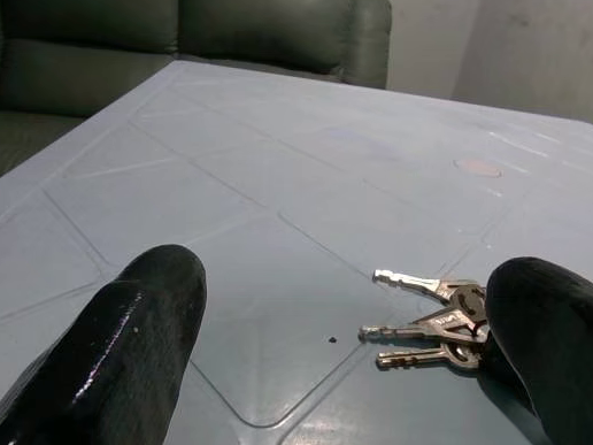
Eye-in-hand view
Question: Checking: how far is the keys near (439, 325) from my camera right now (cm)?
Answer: 21.6cm.

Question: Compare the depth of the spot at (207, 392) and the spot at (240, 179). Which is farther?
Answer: The spot at (240, 179).

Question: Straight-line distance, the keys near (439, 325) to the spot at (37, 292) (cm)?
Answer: 18.2cm.

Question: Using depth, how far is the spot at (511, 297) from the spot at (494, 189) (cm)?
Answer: 36.6cm.

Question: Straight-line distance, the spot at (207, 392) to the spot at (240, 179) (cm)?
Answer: 21.0cm.

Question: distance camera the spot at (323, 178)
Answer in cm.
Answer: 38.4cm.

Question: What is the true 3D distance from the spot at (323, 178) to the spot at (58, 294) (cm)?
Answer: 22.8cm.

